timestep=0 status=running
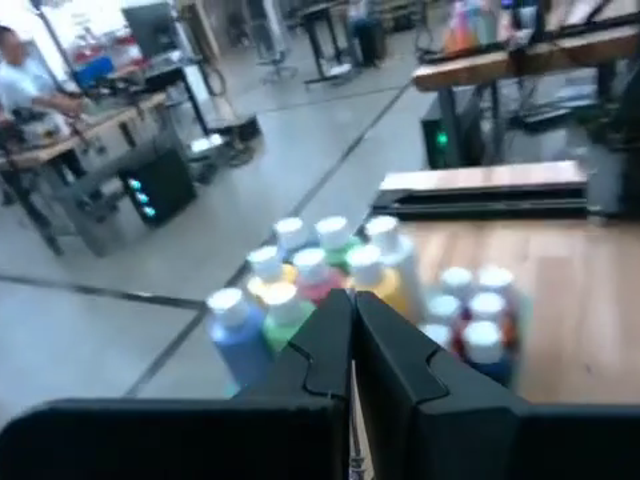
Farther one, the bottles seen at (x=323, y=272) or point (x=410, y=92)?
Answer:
point (x=410, y=92)
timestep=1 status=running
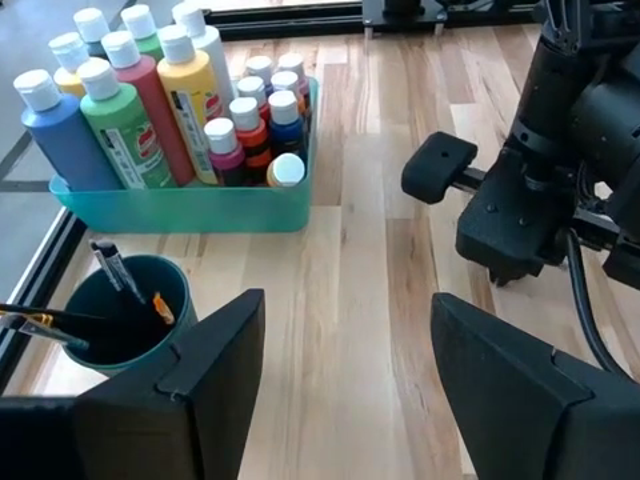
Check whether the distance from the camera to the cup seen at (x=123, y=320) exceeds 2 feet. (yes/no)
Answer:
no
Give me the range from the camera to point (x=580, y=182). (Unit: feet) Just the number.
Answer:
0.9
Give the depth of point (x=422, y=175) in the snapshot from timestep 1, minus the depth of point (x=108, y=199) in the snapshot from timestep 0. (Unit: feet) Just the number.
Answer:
-9.5
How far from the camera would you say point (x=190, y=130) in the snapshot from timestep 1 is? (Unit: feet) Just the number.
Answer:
1.4
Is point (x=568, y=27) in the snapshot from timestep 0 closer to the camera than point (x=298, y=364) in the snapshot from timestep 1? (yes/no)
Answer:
no
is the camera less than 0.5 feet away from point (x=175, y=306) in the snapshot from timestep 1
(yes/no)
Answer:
no
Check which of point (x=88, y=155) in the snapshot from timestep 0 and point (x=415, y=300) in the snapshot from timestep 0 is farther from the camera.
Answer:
point (x=88, y=155) in the snapshot from timestep 0
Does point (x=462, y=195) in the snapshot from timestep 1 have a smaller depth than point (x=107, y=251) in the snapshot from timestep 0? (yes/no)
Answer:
yes
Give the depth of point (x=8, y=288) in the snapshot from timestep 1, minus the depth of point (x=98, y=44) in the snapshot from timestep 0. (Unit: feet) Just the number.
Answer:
-9.0
